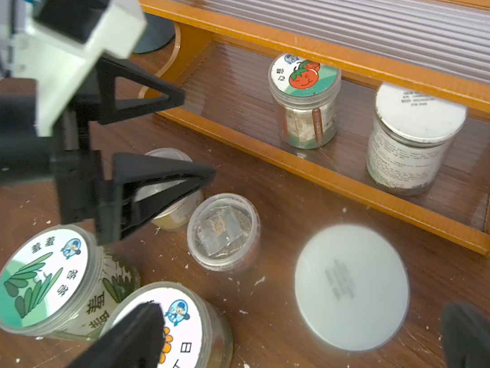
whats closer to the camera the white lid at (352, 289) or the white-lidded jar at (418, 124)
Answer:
the white lid
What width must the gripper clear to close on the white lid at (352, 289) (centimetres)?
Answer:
8.4 cm
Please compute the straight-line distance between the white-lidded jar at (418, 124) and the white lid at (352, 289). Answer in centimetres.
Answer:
15.1 cm
